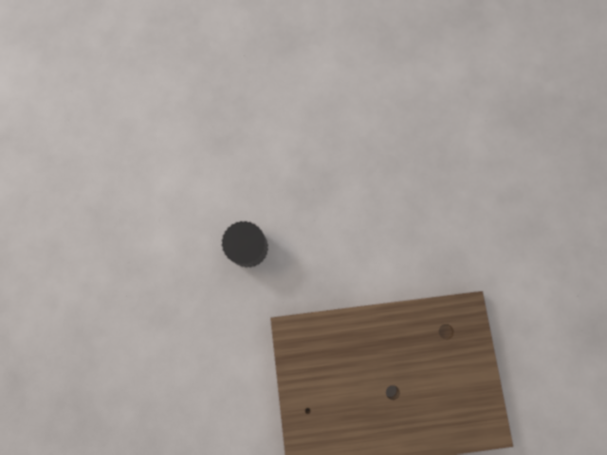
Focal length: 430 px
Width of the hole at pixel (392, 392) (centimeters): 1.1
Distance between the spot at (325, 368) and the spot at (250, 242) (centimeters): 11.3
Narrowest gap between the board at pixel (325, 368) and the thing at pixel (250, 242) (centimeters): 4.4
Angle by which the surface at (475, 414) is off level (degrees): 0
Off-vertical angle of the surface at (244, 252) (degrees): 90
